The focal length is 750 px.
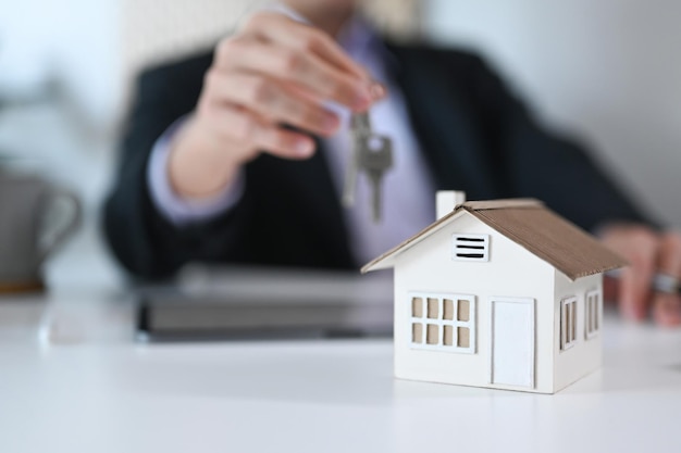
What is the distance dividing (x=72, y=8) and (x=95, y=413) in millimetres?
1021

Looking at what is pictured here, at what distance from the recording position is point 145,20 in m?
1.27

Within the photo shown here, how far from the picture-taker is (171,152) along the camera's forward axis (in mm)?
800

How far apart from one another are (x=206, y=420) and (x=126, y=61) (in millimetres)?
1012

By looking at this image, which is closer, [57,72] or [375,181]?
[375,181]

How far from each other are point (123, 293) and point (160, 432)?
21.4 inches

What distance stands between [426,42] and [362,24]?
20 centimetres

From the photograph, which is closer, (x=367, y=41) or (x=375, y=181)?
(x=375, y=181)

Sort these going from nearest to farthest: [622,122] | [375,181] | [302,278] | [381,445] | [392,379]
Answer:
[381,445] < [392,379] < [375,181] < [302,278] < [622,122]

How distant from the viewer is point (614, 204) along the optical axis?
38.2 inches

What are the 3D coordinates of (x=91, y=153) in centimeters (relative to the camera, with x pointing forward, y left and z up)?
(131, 43, 13)

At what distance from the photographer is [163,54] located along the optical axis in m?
1.27

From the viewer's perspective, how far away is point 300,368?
1.64ft

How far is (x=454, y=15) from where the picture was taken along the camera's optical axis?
1.30m

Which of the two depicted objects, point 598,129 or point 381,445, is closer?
point 381,445

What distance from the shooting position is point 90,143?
4.29ft

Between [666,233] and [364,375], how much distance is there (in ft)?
1.51

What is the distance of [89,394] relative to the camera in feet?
1.43

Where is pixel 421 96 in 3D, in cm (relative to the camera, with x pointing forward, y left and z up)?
(110, -12, 19)

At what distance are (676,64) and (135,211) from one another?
856 millimetres

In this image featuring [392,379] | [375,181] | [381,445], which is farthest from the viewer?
[375,181]

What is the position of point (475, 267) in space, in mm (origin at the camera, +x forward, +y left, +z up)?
(423, -76, -23)

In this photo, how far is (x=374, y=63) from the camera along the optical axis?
115 cm
